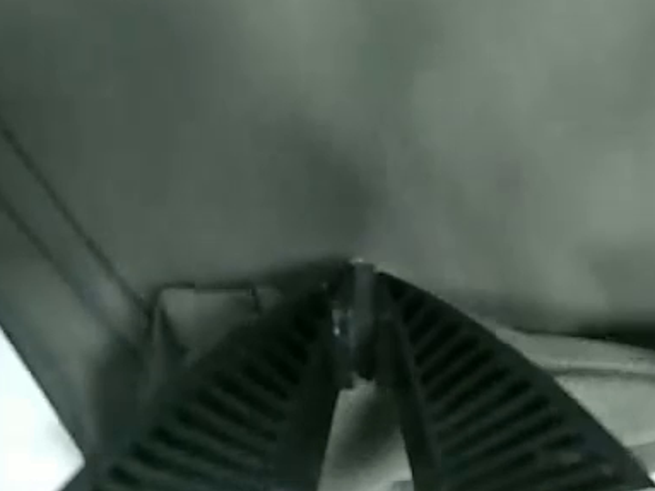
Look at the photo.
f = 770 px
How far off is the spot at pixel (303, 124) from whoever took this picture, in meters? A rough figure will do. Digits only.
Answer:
0.12
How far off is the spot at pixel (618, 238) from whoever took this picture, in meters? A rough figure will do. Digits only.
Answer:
0.13
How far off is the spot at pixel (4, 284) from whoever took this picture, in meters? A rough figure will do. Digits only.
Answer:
0.14
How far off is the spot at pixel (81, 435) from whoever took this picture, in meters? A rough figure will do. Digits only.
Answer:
0.16
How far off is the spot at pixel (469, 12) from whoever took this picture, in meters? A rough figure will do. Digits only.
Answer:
0.11
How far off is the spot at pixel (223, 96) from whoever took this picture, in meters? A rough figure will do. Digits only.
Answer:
0.12
